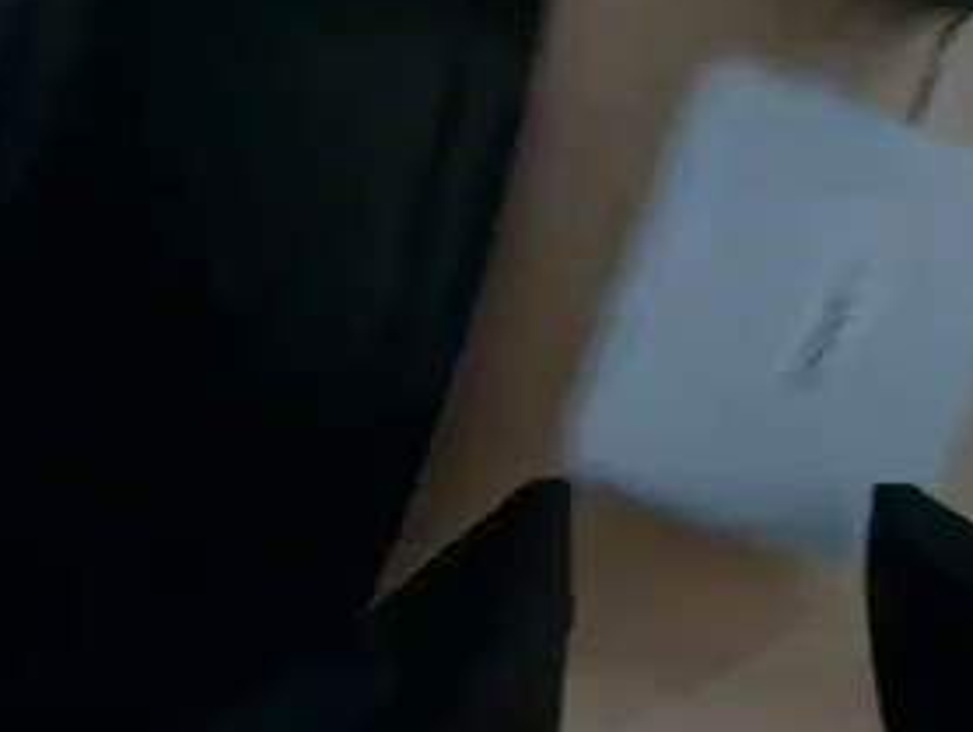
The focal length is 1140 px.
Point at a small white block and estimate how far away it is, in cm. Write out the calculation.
Position in the image: (810, 313)
Edge pixels: (727, 532), (881, 108)
Size in the image = √((881 - 727)² + (532 - 108)²) = 451 px
Real size ≈ 5.6 cm
Depth = focal length × real size / size in the image = 1140 × 5.6 / 451 = 14.2 cm
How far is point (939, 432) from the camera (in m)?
0.142
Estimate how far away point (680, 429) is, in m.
0.139
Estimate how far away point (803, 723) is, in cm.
14.5
